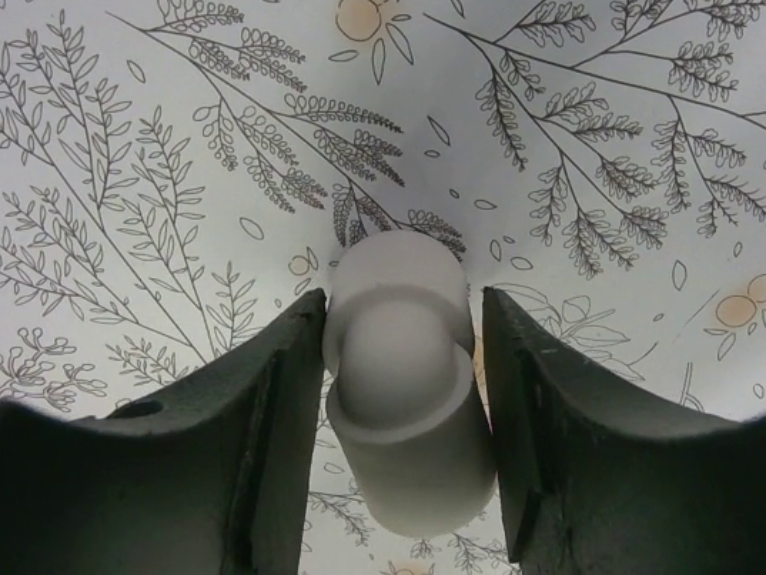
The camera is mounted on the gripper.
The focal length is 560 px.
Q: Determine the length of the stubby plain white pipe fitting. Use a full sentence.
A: Measured end to end, the stubby plain white pipe fitting is approximately 0.072 m.
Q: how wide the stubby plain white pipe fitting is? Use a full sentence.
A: The stubby plain white pipe fitting measures 0.032 m across.
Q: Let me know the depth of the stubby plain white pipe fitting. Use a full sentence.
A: From the viewpoint of this photo, the stubby plain white pipe fitting is 0.113 m away.
